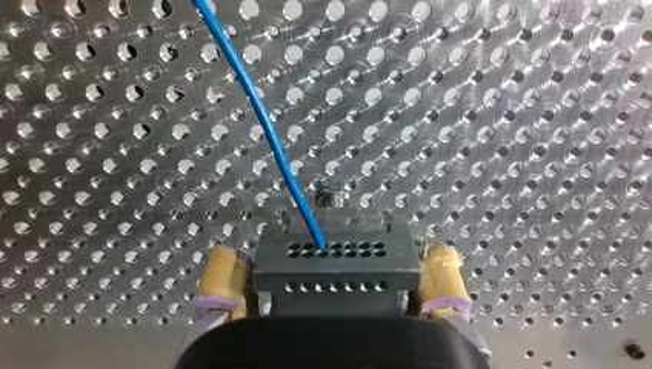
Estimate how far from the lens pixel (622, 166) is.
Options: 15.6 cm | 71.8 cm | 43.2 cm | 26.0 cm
26.0 cm
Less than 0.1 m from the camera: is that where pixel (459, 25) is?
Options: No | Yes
No
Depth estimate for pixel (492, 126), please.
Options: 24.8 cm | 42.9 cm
24.8 cm
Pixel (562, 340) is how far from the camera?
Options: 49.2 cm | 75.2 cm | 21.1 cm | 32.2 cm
32.2 cm
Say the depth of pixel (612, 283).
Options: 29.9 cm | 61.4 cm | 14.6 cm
29.9 cm
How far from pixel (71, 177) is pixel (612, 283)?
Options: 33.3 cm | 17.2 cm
33.3 cm
